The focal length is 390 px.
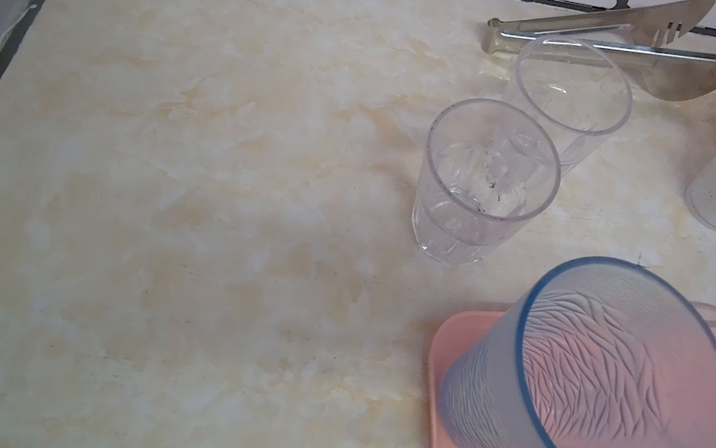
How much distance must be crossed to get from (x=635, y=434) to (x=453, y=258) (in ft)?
0.486

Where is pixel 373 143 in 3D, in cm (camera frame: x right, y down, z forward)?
(1.5, -6.3, 34.5)

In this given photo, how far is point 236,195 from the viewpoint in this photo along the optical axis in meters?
0.313

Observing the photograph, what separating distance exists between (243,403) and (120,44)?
311mm

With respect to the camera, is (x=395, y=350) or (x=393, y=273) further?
(x=393, y=273)

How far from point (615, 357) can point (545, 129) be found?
141 millimetres

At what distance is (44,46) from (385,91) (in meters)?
0.292

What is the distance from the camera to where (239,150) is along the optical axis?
33.1cm

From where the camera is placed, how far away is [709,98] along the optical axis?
0.408 m

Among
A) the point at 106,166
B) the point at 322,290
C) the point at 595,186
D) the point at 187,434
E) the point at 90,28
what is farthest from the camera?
the point at 90,28

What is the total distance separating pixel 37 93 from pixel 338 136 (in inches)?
9.55

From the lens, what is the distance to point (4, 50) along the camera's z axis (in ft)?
1.346

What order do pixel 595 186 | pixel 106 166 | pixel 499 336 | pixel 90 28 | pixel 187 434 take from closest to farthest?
pixel 499 336
pixel 187 434
pixel 106 166
pixel 595 186
pixel 90 28

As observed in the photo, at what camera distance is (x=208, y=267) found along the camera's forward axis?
28.6 cm

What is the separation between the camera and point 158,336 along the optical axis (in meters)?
0.262

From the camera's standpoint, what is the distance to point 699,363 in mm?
141

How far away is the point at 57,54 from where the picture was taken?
359mm

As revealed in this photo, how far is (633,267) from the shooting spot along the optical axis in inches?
5.85

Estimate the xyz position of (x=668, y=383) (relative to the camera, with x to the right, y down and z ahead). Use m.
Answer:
(0.131, 0.063, 0.154)

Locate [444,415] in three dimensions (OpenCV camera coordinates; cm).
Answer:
(5.4, 11.1, 23.1)

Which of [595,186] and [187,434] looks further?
[595,186]

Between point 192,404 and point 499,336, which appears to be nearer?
point 499,336

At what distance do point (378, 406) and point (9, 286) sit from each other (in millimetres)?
254
